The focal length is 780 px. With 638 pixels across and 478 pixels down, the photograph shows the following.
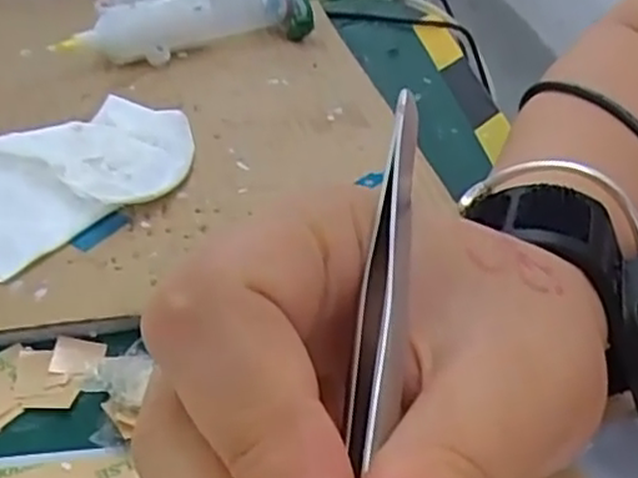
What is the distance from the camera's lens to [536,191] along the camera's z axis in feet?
0.674

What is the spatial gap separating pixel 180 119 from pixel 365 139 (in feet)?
0.271

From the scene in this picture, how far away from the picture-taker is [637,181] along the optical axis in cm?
25.7

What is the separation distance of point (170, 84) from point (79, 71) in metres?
0.047

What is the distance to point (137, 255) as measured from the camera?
10.81 inches

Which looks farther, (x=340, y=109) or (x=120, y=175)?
(x=340, y=109)

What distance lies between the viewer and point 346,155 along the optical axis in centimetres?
34.1

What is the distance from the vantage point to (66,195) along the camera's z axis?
0.952ft

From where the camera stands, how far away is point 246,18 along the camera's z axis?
1.447 ft

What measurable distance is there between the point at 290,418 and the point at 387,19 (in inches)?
17.29

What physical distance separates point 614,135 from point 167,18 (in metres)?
0.245

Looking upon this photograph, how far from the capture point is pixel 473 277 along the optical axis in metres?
0.143

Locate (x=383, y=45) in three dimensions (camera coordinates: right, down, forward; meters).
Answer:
(0.041, -0.123, 0.492)

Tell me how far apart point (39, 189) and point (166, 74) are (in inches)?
5.07

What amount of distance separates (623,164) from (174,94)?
0.712 feet

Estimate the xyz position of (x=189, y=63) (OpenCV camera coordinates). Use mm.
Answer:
(-70, -95, 420)

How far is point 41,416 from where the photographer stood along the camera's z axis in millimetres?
226

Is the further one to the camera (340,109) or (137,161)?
(340,109)

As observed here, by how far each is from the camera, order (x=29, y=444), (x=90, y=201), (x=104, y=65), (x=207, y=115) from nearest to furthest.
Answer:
(x=29, y=444), (x=90, y=201), (x=207, y=115), (x=104, y=65)

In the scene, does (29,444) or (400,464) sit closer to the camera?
(400,464)

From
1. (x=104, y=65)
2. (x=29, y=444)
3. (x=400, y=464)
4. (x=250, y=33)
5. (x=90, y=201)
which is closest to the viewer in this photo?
(x=400, y=464)

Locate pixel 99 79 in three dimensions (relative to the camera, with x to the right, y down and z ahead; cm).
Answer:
(-11.1, -8.1, 39.3)

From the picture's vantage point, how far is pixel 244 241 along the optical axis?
4.59 inches
